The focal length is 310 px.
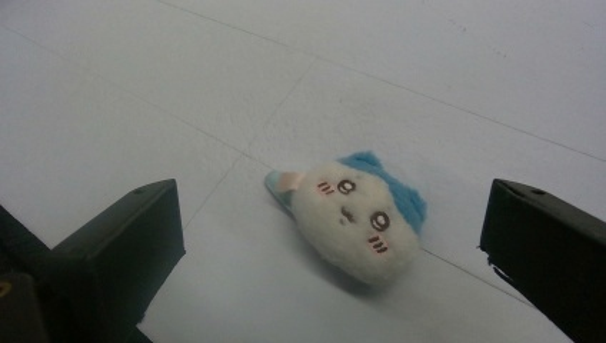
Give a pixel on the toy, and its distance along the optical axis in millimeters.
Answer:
(355, 215), 136 millimeters

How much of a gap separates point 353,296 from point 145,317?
0.11m

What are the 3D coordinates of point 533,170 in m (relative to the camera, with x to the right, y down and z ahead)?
(0.130, 0.000, 0.173)

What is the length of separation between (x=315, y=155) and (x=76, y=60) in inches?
8.85

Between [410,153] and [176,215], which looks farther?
[410,153]

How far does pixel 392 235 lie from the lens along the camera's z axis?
0.13 m

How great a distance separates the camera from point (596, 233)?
60 mm

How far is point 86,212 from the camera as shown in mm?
192

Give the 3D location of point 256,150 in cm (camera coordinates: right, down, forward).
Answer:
(-2.9, -1.3, 19.9)

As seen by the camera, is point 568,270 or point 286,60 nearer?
point 568,270

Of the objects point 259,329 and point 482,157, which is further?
point 482,157

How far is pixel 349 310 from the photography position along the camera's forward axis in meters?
0.15

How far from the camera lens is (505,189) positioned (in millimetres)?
81

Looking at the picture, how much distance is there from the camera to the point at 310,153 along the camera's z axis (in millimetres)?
193

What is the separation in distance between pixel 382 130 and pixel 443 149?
0.124 feet

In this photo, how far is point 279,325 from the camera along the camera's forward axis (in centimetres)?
15.2

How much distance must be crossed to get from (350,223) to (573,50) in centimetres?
20.5

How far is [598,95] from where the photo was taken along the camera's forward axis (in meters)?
0.19
